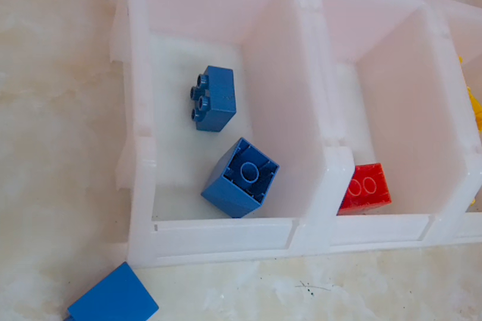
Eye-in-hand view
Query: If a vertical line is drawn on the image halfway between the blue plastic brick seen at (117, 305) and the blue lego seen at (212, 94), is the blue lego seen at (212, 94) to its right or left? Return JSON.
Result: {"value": "right"}
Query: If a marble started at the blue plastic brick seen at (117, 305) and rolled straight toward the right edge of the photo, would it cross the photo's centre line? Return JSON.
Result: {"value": "yes"}
